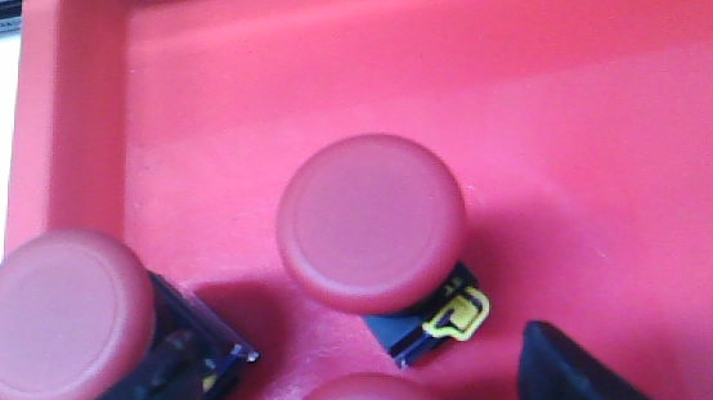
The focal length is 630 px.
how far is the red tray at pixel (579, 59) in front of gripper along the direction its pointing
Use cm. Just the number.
12.3

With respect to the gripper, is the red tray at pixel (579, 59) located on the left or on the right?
right

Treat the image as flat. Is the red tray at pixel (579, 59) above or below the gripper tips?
above

